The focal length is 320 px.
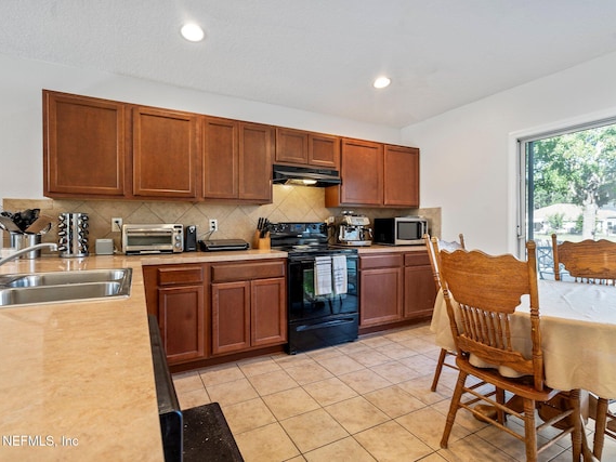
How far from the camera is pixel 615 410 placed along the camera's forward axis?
6.57 ft

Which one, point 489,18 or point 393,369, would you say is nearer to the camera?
point 489,18

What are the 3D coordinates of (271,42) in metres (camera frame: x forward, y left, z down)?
(2.30, 0.27, -1.36)

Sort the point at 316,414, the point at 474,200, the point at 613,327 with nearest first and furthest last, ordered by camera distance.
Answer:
1. the point at 613,327
2. the point at 316,414
3. the point at 474,200

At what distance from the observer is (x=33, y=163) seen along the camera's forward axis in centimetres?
251

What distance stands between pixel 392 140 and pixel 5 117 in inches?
154

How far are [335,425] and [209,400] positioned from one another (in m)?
0.84

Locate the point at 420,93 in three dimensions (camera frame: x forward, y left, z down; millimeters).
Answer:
(3182, -1119, -1367)

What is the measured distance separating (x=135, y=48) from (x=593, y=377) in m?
3.26

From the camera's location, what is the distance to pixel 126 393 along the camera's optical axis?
524 millimetres

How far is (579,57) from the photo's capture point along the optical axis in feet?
8.29

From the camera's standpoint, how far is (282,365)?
2647mm

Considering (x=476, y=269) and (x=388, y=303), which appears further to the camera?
(x=388, y=303)

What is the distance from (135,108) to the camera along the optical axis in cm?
259

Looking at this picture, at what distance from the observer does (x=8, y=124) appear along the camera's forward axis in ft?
8.01

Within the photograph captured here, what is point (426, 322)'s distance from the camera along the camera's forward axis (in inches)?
147

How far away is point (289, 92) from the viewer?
3.13m

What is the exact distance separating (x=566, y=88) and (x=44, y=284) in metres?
4.02

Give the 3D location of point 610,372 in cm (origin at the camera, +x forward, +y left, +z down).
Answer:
(123, -116, 54)

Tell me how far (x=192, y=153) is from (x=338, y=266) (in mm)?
1664

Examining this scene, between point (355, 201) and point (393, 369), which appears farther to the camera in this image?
point (355, 201)

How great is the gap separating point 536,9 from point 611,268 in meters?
1.71

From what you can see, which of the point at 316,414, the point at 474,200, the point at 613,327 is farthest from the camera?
the point at 474,200
